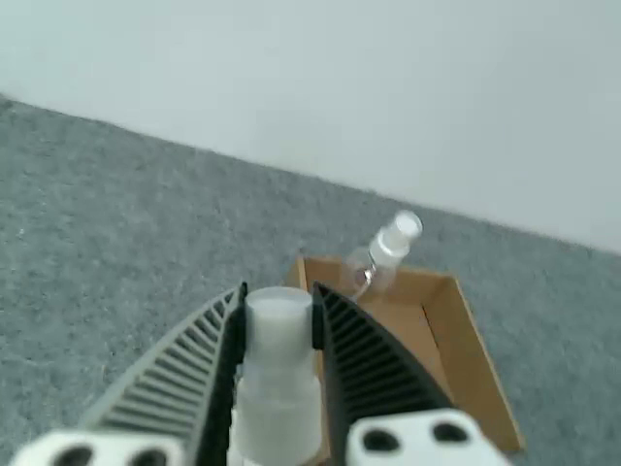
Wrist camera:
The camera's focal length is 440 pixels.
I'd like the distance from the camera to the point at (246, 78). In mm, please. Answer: 489 millimeters.
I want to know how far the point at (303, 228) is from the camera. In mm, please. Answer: I'd estimate 491 millimeters.
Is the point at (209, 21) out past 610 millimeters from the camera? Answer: no
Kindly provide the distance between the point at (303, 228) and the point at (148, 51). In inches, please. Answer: About 9.9 inches apart.
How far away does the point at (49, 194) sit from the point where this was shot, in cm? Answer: Approximately 40.7 centimeters.
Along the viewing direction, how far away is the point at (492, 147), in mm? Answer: 546 millimeters or so.
